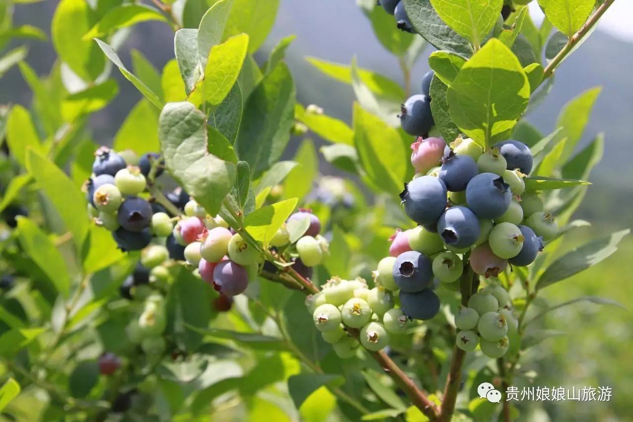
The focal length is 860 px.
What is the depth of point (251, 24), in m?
0.37
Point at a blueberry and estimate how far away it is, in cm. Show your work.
Pixel: (424, 199)
Edge pixels: (419, 224), (428, 176)
Span in the image = sqrt((428 - 419)^2 + (224 - 176)^2) = 49 px
Actual span ≈ 1.6 cm
Depth = focal length * actual span / span in the image = 860 * 1.6 / 49 = 28.1 cm
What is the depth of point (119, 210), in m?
0.36
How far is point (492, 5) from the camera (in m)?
0.29
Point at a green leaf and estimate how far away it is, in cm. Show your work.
Pixel: (194, 156)
Edge pixels: (167, 104), (219, 209)
Span in the image = sqrt((219 - 167)^2 + (209 - 104)^2) = 117 px
Actual span ≈ 3.5 cm
Depth = focal length * actual span / span in the image = 860 * 3.5 / 117 = 25.7 cm
